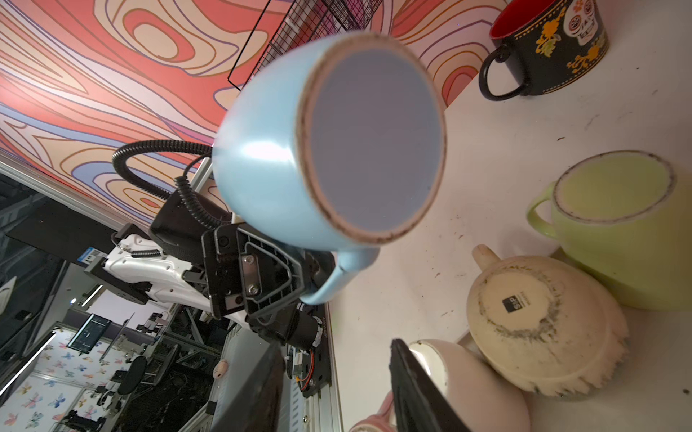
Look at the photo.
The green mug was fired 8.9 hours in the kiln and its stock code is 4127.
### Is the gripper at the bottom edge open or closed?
It is open.

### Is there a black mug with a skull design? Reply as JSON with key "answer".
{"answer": "yes"}

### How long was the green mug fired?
8.9 hours

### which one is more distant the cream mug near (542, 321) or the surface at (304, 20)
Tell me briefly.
The surface at (304, 20) is the farther one.

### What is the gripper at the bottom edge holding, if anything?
It doesn't appear to be holding anything, though its fingers are over a pale mug.

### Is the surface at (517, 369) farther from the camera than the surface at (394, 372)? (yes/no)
yes

